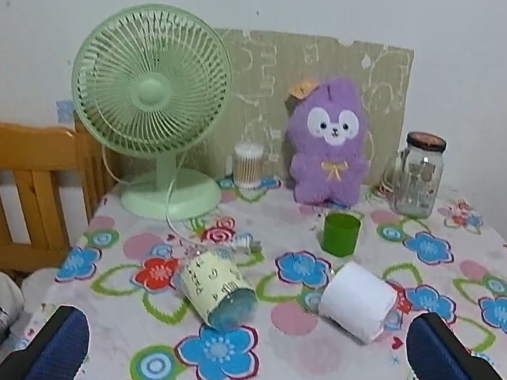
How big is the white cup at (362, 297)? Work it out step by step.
Actual size ≈ 6.5 cm
Edge pixels: (342, 328), (376, 276)
Size in pixels = √((376 − 342)² + (328 − 276)²) = 62 px
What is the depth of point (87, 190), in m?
0.71
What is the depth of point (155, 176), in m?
0.69
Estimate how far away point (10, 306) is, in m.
0.57
